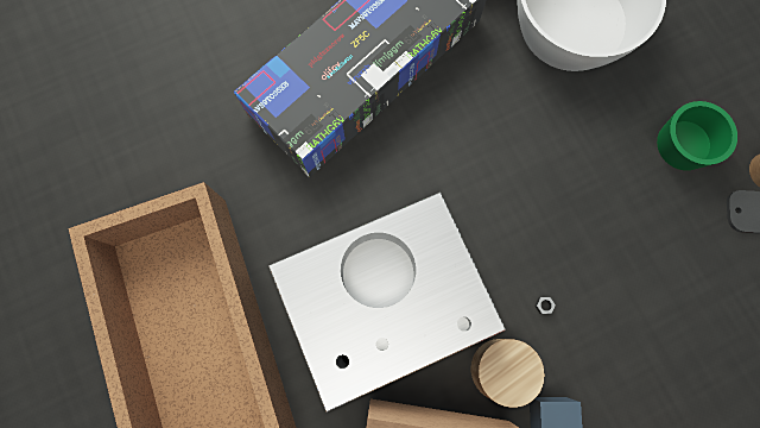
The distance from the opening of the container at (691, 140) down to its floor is 2 cm.
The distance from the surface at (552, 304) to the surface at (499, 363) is 5 cm.
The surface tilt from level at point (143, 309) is 0 degrees.
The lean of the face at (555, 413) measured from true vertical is 90 degrees.
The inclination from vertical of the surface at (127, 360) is 0 degrees.
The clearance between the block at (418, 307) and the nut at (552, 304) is 3 cm.
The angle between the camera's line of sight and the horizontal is 78 degrees.
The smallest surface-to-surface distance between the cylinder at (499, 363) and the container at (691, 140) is 15 cm.
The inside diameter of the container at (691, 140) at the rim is 3 cm.
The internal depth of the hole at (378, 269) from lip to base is 2 cm.
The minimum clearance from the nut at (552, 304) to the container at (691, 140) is 12 cm.
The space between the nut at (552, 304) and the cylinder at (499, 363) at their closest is 2 cm.
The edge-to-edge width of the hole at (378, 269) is 4 cm.
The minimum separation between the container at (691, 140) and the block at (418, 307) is 15 cm.
